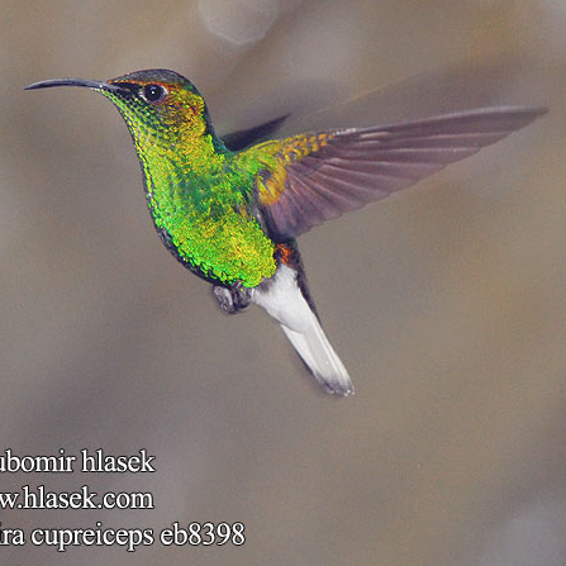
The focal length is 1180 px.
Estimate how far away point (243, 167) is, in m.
0.190
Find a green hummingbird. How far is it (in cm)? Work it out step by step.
Pixel: (272, 191)
Edge pixels: (29, 85), (542, 112)
Span in pixels = √((542 − 29)² + (112 − 85)²) = 514 px
Actual span ≈ 8.1 cm
Depth = focal length × actual span / span in pixels = 1180 × 8.1 / 514 = 18.6 cm
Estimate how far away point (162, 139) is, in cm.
18.0
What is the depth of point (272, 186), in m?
0.189
